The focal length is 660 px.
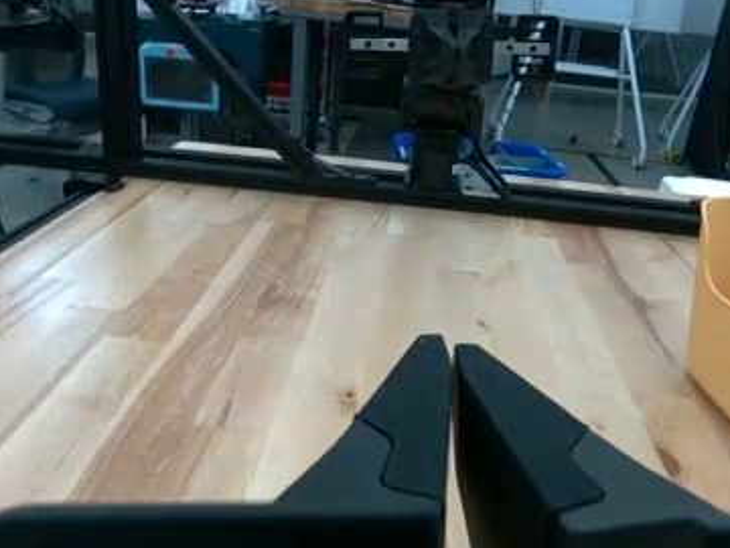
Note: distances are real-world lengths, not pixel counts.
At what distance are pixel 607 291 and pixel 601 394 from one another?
173 mm

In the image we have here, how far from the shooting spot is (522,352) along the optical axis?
1.536ft

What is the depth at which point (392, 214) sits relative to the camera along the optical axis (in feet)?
2.341

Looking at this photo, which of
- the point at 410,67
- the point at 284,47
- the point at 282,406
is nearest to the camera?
the point at 282,406

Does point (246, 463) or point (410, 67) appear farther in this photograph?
point (410, 67)

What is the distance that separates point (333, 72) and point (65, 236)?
2.607 m

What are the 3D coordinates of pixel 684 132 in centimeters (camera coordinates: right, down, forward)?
(230.3, -101.5, 458.5)

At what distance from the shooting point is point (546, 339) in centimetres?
48.6

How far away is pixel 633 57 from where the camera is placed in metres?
4.623

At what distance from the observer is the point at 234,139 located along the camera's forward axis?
262.5 cm

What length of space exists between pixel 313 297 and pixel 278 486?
21.0 centimetres

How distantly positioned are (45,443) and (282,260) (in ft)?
0.893

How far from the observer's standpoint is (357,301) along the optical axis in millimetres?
519

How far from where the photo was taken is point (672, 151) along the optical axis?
14.992 ft

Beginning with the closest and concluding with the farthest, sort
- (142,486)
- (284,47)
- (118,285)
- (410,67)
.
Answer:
(142,486)
(118,285)
(410,67)
(284,47)

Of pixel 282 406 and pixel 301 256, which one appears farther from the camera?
pixel 301 256

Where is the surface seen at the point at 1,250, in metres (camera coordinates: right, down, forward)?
(-0.304, -0.020, 0.557)

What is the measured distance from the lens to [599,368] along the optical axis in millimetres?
452

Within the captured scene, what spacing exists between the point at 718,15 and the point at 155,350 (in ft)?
16.657

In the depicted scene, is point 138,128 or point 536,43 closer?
point 536,43

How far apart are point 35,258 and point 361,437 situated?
0.551 m

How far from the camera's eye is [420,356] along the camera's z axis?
0.323 feet

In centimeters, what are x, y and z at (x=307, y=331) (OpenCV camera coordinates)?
(-4.1, 4.1, 47.1)
